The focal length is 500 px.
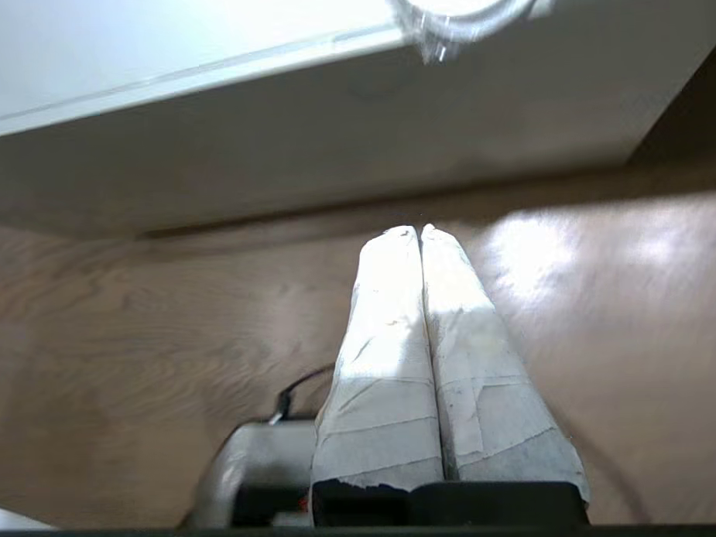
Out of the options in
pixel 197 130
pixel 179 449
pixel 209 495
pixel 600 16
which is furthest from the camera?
pixel 179 449

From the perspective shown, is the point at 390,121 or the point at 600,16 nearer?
the point at 600,16

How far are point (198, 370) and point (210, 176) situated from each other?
1.761 feet

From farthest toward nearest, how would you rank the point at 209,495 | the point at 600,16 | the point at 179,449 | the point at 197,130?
the point at 179,449, the point at 209,495, the point at 197,130, the point at 600,16

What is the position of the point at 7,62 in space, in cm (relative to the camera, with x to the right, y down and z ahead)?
(-38.0, -22.4, 54.7)

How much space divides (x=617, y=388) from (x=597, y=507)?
0.213m

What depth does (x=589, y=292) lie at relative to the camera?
88.9 cm

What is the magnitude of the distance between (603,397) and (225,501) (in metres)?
0.672

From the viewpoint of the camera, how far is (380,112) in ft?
1.875

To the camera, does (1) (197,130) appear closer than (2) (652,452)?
Yes

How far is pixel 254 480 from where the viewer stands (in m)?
0.791

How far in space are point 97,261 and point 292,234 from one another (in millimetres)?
525

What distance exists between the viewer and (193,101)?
51.2 centimetres

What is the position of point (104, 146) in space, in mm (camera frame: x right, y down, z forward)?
(-307, -148, 609)

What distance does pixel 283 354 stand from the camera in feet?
3.492

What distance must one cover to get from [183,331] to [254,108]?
0.739m

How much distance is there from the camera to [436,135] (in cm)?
65.4

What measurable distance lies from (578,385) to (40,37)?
0.935m

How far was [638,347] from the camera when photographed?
33.71 inches

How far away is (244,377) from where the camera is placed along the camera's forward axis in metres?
1.087

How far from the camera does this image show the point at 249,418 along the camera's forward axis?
1.072 metres

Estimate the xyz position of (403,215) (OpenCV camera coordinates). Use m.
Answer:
(0.094, -0.108, 1.006)

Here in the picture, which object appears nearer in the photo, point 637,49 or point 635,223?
point 637,49
